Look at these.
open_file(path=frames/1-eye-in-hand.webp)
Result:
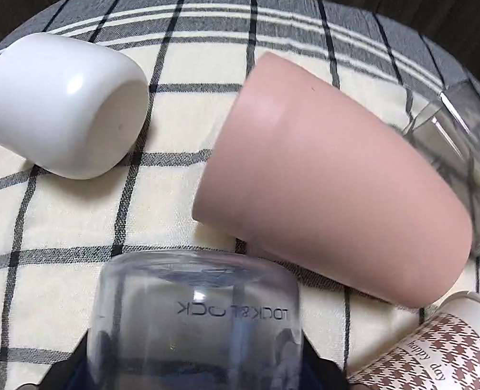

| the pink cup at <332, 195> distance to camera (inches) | 3.3 |
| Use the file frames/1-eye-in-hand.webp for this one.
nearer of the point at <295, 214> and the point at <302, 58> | point at <295, 214> |
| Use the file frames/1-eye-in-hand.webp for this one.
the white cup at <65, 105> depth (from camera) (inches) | 3.7 |
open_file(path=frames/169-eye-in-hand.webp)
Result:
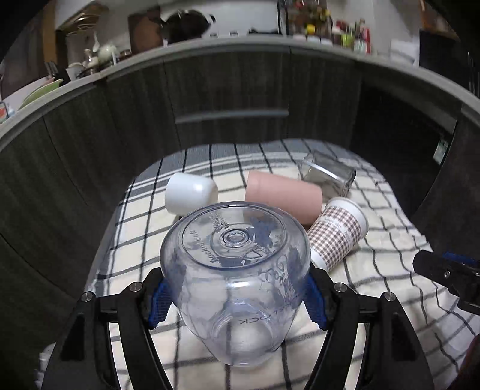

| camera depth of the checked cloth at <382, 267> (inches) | 7.8 |
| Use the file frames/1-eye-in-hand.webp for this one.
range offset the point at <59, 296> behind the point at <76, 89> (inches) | 0.8 |
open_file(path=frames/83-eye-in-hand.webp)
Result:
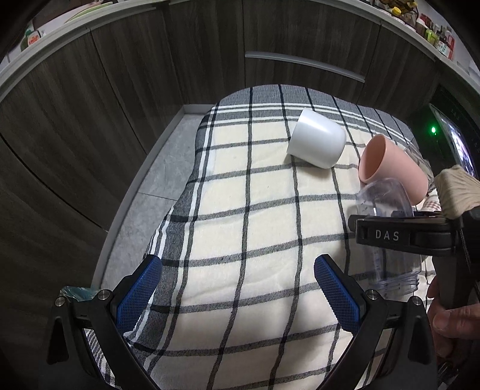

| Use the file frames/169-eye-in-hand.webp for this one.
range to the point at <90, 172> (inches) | 26.2 |
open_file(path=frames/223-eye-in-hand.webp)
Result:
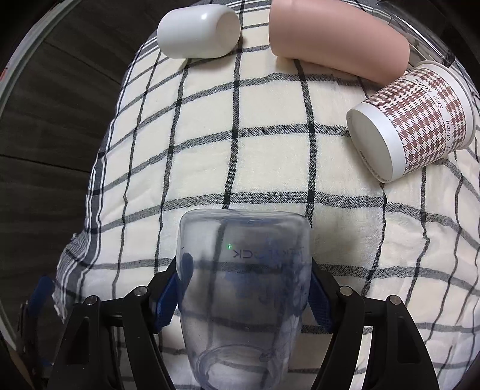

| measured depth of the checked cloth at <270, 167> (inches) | 5.1 |
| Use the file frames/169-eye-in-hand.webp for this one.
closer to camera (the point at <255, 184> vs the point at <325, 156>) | point at <255, 184> |
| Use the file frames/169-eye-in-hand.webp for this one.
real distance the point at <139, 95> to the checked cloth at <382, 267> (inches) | 43.3 |
